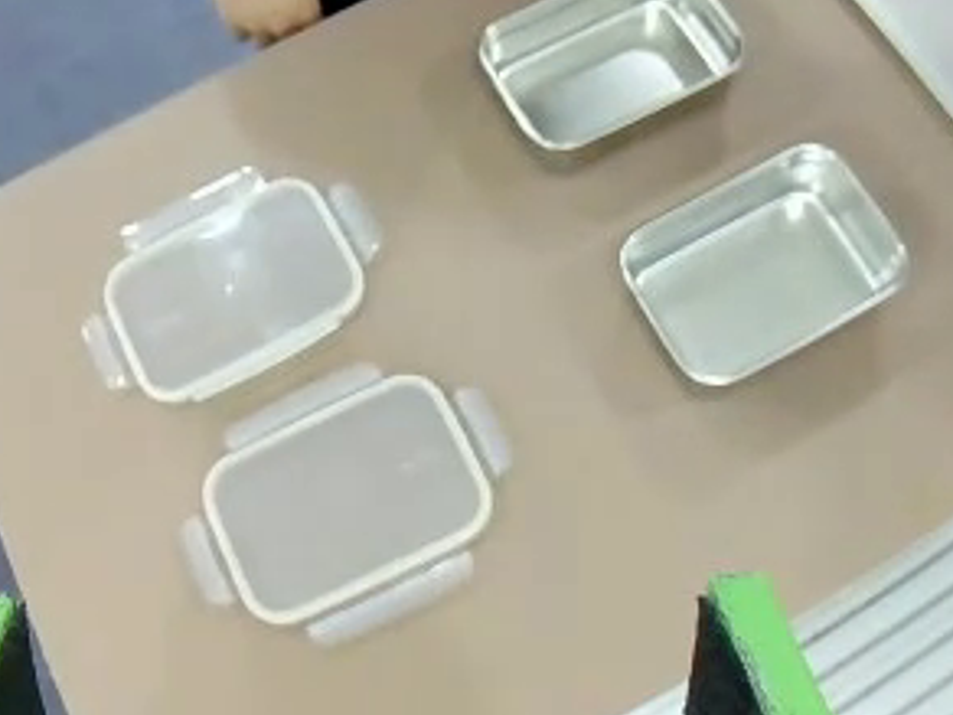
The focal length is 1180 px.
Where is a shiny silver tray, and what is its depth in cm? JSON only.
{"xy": [634, 40], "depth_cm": 93.1}
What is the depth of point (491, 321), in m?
0.854
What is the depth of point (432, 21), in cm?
96.3
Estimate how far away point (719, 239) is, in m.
0.847
